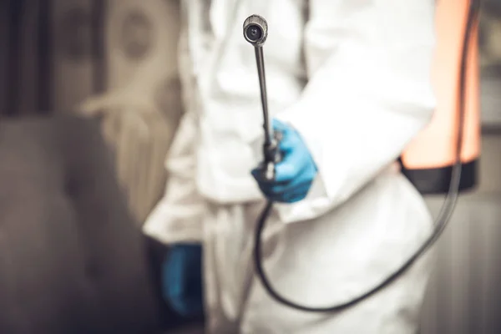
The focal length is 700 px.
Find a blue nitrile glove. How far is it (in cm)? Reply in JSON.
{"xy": [289, 169], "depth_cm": 97.1}
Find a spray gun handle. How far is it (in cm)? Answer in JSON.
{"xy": [271, 157], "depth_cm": 95.7}
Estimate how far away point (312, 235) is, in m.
1.116
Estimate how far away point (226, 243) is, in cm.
125.7
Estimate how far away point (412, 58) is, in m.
1.042
